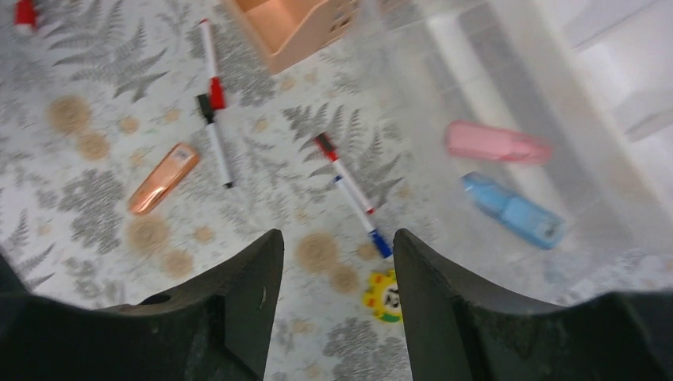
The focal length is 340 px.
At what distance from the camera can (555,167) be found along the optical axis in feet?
0.862

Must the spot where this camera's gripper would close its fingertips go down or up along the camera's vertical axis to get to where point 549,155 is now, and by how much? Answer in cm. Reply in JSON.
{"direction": "up", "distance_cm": 4.9}

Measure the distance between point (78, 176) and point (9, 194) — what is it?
0.200ft

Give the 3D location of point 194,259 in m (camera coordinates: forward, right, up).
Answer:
(0.348, -0.148, -0.067)

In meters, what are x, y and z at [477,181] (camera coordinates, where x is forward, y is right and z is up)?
(0.252, 0.101, 0.010)

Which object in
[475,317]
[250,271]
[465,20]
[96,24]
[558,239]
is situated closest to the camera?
[475,317]

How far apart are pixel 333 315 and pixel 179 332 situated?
0.327 m

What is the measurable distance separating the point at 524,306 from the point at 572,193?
0.238 metres

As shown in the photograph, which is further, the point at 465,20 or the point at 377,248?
the point at 377,248

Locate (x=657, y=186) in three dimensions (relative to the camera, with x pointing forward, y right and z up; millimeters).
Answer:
(196, 183, 5)

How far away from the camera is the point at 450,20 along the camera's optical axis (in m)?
0.282

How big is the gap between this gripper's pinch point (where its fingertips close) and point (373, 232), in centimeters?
23.2

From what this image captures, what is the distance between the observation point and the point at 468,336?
6.4 centimetres

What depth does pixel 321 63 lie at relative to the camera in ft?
1.332

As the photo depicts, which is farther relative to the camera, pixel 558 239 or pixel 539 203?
pixel 539 203

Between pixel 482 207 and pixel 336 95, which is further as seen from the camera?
pixel 336 95

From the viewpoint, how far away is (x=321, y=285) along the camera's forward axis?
1.204ft

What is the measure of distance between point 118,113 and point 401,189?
1.040 feet

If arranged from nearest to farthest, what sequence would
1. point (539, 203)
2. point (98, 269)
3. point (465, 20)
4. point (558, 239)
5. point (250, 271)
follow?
point (250, 271) → point (558, 239) → point (539, 203) → point (465, 20) → point (98, 269)

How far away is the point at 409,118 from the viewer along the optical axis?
1.366 feet

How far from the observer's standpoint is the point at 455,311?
0.070 m

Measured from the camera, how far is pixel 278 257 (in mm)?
142

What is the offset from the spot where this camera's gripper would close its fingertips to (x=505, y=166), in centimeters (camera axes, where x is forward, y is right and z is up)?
(12.1, 13.2, 4.1)

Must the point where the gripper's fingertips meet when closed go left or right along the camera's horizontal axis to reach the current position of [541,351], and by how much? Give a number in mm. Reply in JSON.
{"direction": "right", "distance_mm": 28}

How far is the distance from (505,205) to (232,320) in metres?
0.221

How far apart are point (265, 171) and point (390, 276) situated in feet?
0.575

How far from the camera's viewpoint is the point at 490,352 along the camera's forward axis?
0.180 feet
